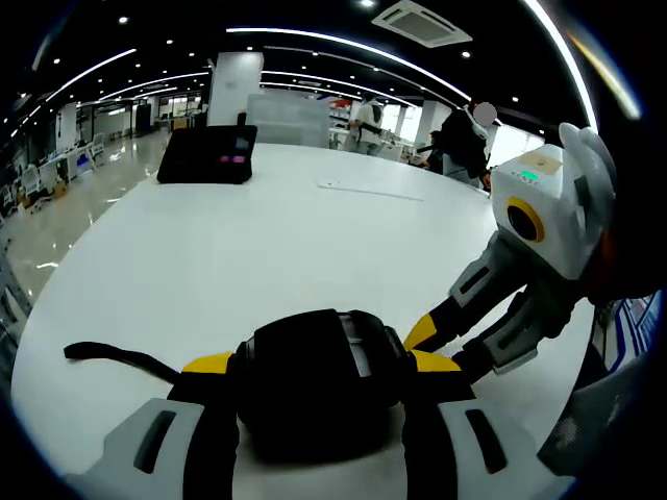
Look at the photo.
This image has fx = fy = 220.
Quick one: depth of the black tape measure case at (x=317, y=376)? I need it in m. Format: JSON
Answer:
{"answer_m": 0.07}
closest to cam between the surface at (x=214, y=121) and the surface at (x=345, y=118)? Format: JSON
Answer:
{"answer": "surface at (x=214, y=121)"}
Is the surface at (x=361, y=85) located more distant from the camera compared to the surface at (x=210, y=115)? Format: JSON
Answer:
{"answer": true}
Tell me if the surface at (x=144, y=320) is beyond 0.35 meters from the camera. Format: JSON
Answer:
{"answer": false}
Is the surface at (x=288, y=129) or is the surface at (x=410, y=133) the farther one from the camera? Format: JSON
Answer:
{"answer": "surface at (x=410, y=133)"}
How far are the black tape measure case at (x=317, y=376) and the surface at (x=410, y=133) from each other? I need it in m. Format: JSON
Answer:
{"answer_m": 6.99}
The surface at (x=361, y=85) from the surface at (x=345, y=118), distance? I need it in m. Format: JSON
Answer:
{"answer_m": 1.36}
